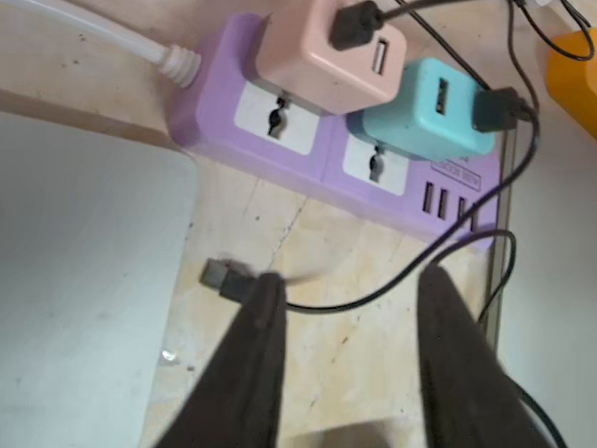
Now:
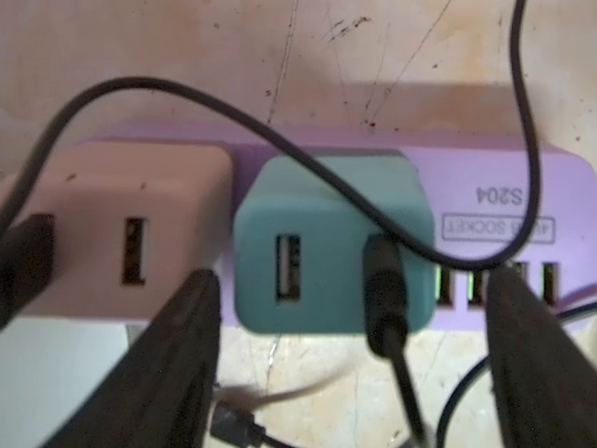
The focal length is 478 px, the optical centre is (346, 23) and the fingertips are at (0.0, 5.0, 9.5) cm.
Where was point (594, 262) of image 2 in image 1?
[494, 213]
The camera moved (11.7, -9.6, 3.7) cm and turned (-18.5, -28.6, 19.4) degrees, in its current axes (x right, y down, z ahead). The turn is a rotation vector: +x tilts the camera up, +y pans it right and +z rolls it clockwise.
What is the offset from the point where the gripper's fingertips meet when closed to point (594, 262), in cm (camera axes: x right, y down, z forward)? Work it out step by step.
In image 1: (494, 213)
Lens distortion: small
Without the rotation = (494, 213) rotated by (18.5, 28.6, -19.4) degrees = (863, -38)
Disparity in y = -38 - 262 = -300 px
Pixels from centre = -38 - 23 = -61 px
Depth = (focal length · move down - pixels from centre · move ahead) / disparity = (478 · (-9.6) - (-61) · 3.7) / (-300) = (-4588.8 - (-225.7)) / (-300) = -4363.1 / (-300) = 14.5 cm
Right of the camera ≈ 7.5 cm
Down from the camera ≈ 6.8 cm
From the fingertips = (right, down, depth) - fingertips = (7.5, 6.8, 14.5) - (0.0, 5.0, 9.5) = (7.5, 1.8, 5.0) cm
If I closed now, would that point be between the fingertips? no
